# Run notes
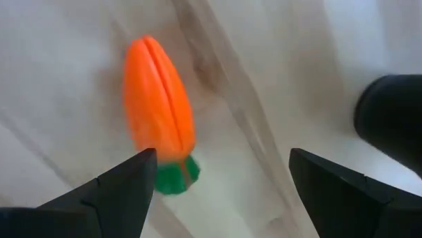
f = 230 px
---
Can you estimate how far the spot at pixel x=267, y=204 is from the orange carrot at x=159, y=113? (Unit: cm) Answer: approx 14.8 centimeters
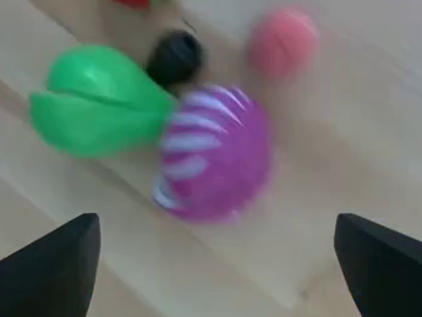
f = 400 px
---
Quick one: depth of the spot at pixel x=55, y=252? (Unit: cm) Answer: I'd say 7.6 centimeters.
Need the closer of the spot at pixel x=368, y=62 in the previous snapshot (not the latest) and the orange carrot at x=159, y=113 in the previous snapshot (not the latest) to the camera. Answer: Should be the orange carrot at x=159, y=113 in the previous snapshot (not the latest).
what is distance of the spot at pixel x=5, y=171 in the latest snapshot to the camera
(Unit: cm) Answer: 21.9 centimeters, roughly.
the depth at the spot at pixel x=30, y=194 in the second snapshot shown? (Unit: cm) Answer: Maybe 21.9 centimeters.
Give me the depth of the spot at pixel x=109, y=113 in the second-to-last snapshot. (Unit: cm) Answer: About 14.9 centimeters from the camera.
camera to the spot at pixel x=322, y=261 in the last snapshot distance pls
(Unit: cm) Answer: Approximately 19.4 centimeters.
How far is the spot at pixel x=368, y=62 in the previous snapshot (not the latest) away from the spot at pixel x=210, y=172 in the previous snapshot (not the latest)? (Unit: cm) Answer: My estimate is 16.6 centimeters.
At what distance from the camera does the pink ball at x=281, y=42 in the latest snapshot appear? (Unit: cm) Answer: Looks like 15.8 centimeters.
